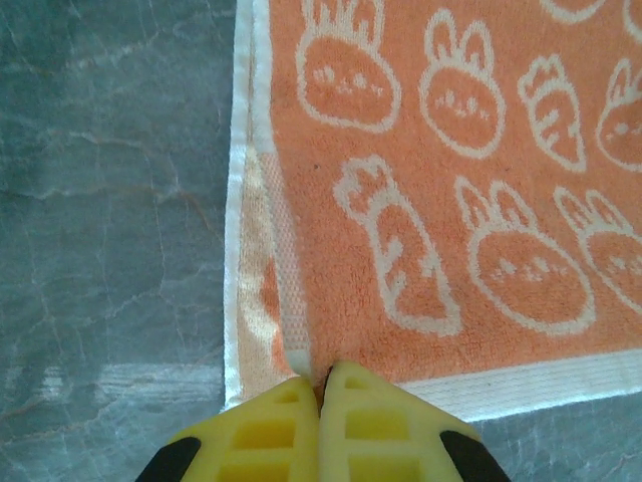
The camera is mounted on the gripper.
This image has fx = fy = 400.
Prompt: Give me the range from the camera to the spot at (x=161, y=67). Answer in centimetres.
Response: 14.8 cm

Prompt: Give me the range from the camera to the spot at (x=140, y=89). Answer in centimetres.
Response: 14.7 cm

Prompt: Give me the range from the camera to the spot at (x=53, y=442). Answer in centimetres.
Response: 15.8 cm

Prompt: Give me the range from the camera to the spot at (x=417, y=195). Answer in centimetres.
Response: 16.3 cm

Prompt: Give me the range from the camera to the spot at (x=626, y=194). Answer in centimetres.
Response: 20.8 cm

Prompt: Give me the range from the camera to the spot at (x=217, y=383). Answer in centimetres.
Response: 17.6 cm

